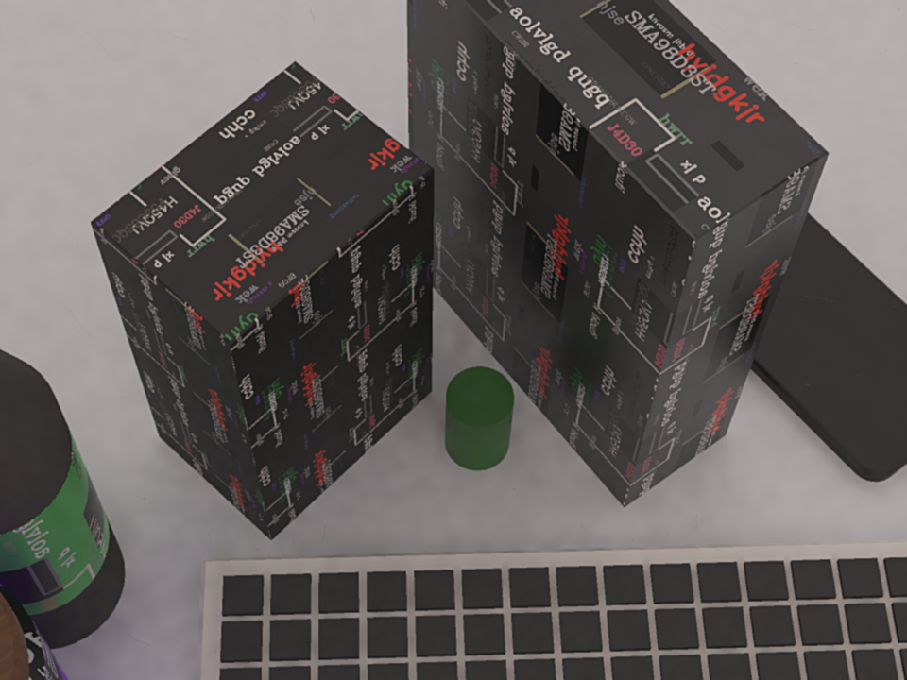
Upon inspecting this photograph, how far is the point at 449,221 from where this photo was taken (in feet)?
2.203

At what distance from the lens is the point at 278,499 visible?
2.124 ft

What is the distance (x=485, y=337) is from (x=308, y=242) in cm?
17.9

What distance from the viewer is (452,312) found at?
728 mm

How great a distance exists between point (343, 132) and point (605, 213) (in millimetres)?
98

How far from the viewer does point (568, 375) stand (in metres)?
0.653

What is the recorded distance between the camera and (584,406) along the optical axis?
25.86 inches

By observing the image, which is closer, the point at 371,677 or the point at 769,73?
the point at 371,677

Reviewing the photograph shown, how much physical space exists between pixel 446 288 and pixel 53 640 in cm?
22.4

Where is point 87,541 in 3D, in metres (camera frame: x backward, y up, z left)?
(-0.599, -0.074, 0.135)

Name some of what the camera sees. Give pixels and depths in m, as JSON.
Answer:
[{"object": "box", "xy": [607, 214], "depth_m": 0.545}]

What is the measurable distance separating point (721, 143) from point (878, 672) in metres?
0.236

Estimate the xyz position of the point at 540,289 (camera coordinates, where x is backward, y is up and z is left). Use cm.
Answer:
(-62.8, 2.0, -3.4)

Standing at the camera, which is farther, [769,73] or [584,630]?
[769,73]

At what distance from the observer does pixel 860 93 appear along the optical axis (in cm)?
79.3

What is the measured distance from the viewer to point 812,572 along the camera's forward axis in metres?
0.651

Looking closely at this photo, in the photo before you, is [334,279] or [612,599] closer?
[334,279]

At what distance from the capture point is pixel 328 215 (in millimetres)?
552
